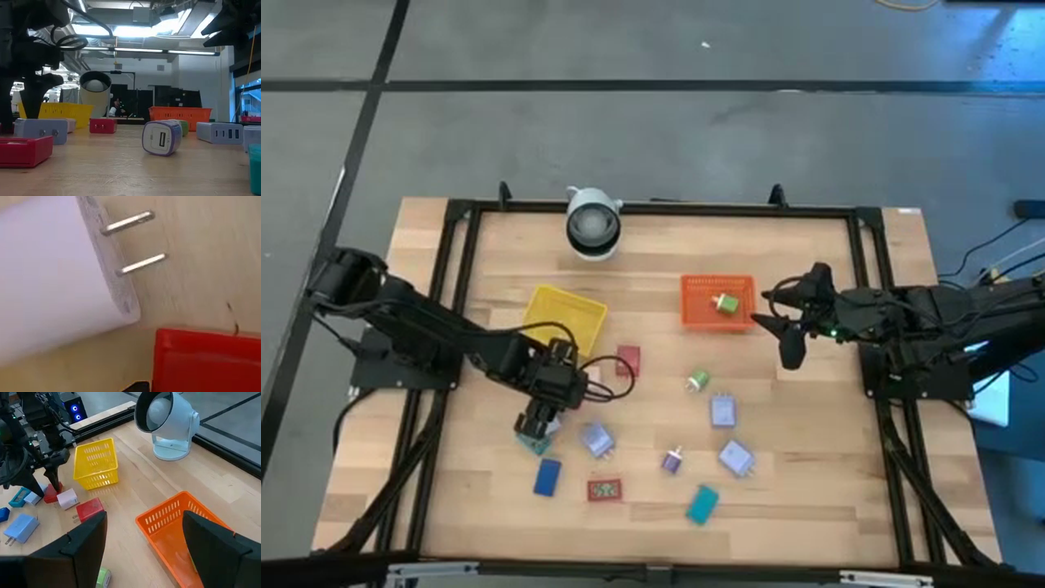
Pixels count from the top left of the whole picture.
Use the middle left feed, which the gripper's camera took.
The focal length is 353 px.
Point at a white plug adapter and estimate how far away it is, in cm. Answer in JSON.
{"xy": [37, 269], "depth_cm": 9.6}
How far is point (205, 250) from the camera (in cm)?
11.8
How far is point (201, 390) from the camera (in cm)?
10.6
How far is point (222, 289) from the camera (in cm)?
12.0
